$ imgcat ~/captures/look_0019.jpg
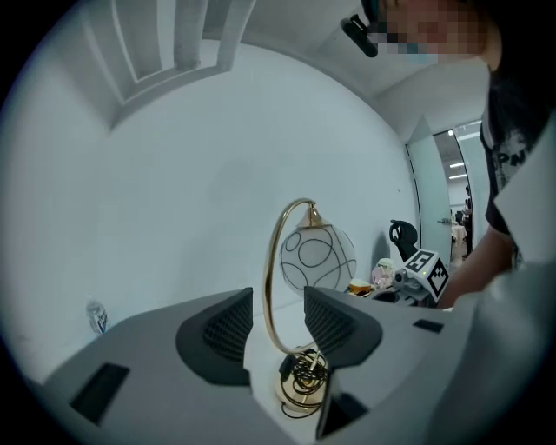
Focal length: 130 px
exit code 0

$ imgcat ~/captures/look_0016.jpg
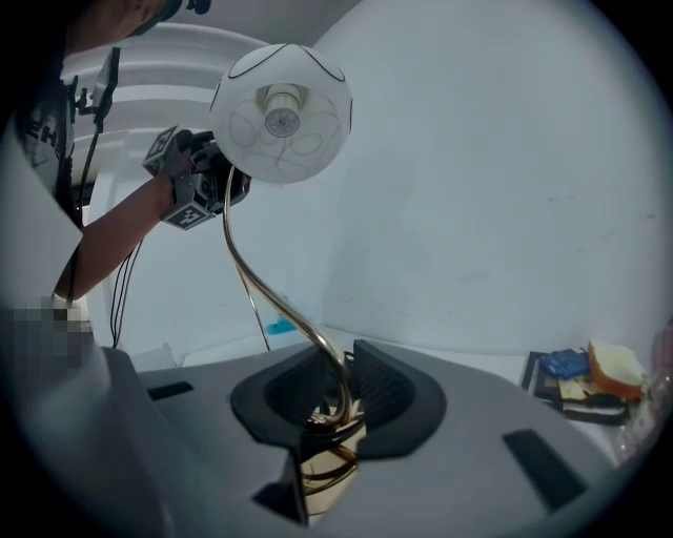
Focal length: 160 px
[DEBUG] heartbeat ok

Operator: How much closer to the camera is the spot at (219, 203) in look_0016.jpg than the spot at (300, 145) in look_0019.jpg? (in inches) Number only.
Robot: 15.9
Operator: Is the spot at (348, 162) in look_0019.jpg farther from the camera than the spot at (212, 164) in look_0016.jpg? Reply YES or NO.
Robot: YES
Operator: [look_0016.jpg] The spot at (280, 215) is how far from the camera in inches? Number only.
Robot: 34.2
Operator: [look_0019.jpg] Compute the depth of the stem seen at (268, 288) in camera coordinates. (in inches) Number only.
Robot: 5.1
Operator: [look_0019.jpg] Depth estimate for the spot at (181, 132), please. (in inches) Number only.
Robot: 15.2
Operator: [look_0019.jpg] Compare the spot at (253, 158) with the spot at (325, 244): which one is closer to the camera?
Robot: spot at (325, 244)
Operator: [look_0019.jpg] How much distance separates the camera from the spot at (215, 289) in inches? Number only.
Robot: 16.8
